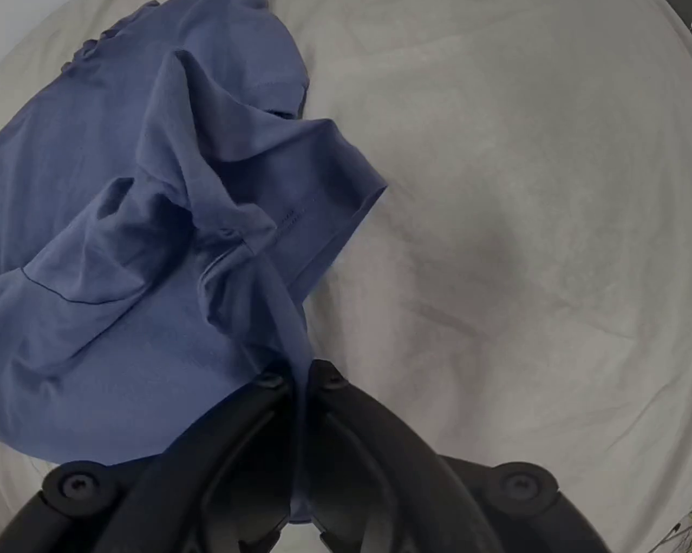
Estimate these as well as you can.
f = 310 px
The range from the camera to the spot at pixel (296,229) is 13 cm.
The spot at pixel (263,152) appears at a camera distance of 13 cm.
Seen from the camera, the spot at pixel (42,233) lies at a depth of 15 cm.
Looking through the camera, the spot at pixel (508,238) is about 13 cm away.
Measured from the camera, the spot at pixel (346,451) is 7 cm away.
The spot at pixel (508,238) lies at a distance from the spot at pixel (296,229) of about 10 cm.
